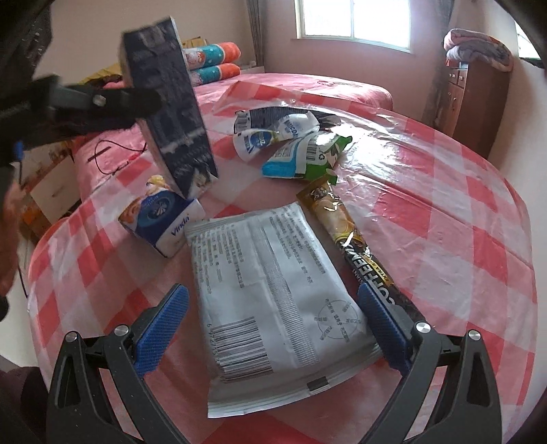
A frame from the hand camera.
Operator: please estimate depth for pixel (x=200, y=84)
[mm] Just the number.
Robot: 1462
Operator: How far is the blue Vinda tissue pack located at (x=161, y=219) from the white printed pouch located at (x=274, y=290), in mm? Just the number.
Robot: 107
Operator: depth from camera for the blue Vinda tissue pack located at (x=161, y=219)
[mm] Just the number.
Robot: 150
